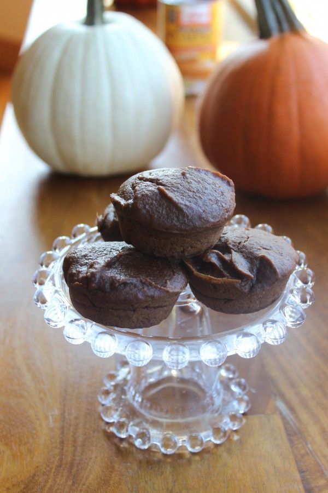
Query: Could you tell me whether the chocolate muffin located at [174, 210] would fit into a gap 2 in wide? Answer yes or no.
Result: No
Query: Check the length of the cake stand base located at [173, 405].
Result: It comes to about 4.0 in.
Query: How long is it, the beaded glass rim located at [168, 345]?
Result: Roughly 6.0 in at its longest.
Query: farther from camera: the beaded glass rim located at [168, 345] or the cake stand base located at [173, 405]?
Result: The cake stand base, it's more distant.
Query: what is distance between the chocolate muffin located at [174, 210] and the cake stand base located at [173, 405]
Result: They're about 6.1 in apart.
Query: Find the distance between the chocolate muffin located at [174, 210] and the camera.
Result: Somewhere near 20.2 in.
